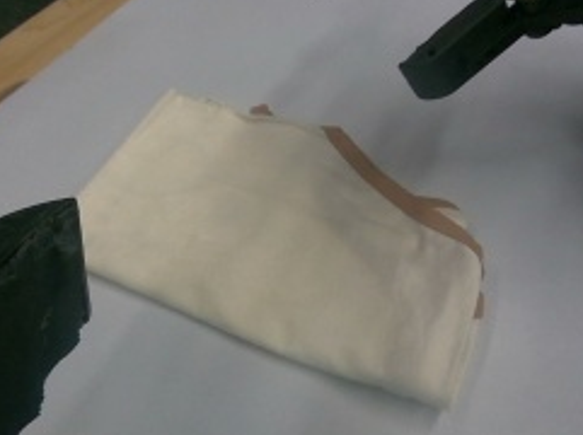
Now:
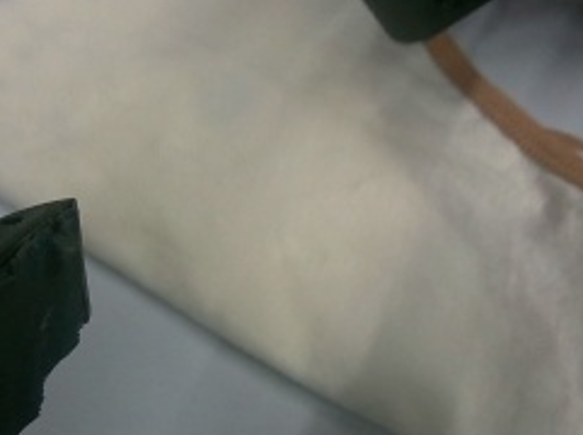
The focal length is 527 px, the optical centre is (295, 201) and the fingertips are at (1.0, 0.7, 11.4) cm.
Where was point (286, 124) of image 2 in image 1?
[267, 218]
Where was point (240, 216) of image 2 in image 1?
[244, 272]
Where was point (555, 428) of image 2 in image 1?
[411, 354]
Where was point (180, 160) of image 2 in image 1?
[208, 246]
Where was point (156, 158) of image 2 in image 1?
[195, 247]
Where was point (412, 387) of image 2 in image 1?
[340, 347]
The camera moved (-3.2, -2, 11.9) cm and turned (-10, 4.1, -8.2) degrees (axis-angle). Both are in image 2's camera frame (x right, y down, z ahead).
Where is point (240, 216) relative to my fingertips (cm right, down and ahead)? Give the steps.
Same point in image 1: (244, 272)
Lens distortion: small
Corrected for the turn = (244, 272) rotated by (10, -4.1, 8.2) degrees = (203, 169)
Disparity in y = 169 - 216 = -47 px
Pixels from centre = 169 - 201 = -32 px
Depth = (focal length × move down - pixels from centre × move ahead) / disparity = (527 × (-2) - (-32) × 11.9) / (-47) = (-1054 - (-380.8)) / (-47) = -673.2 / (-47) = 14.3 cm
Right of the camera = (x - centre x) × depth / focal length = (240 - 295) × 14.3 / 527 = -1.5 cm
Down from the camera = (y - centre y) × depth / focal length = (216 - 201) × 14.3 / 527 = 0.4 cm
Offset = (right, down, depth) - fingertips = (-1.5, 0.4, 14.3) - (1.0, 0.7, 11.4) = (-2.5, -0.3, 2.9) cm
Would closing now pinch that exact spot? no
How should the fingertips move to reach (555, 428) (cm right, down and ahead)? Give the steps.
Same point in image 1: (411, 354)
Lens distortion: small
Corrected for the turn = (411, 354) rotated by (10, -4.1, 8.2) degrees = (353, 269)
Disparity in x = 353 - 555 = -202 px
Pixels from centre = 353 - 295 = 58 px
Depth = (focal length × move right - pixels from centre × move ahead) / disparity = (527 × (-3.2) - 58 × 11.9) / (-202) = (-1686.4 - 690.2) / (-202) = -2376.6 / (-202) = 11.8 cm
Right of the camera = (x - centre x) × depth / focal length = (555 - 295) × 11.8 / 527 = 5.8 cm
Down from the camera = (y - centre y) × depth / focal length = (428 - 201) × 11.8 / 527 = 5.1 cm
Offset = (right, down, depth) - fingertips = (5.8, 5.1, 11.8) - (1.0, 0.7, 11.4) = (4.8, 4.4, 0.4) cm
Would closing now pinch that exact spot? no
